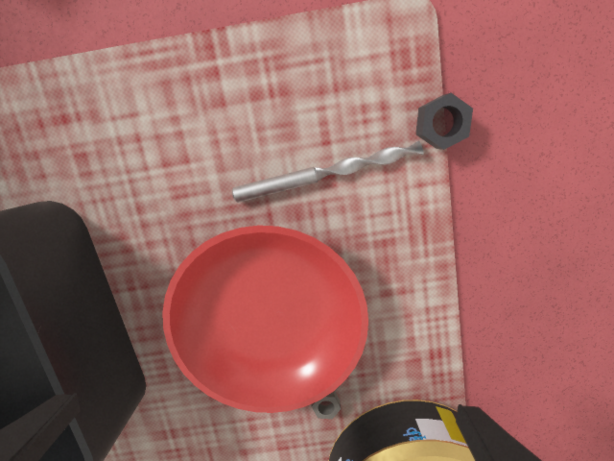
[request] I want to know how far the spot at pixel 334,81 is from the camera.
[reply] Roughly 0.161 m from the viewpoint.
[request] is the spot at pixel 319,131 behind the spot at pixel 522,393 depth-wise
(yes/no)
[reply] No
[request] The spot at pixel 59,329 nearer to the lens than the bowl at 265,319? (yes/no)
[reply] Yes
[request] Let me know the depth of the nut at 327,409.
[reply] The camera is 0.196 m from the nut at 327,409.
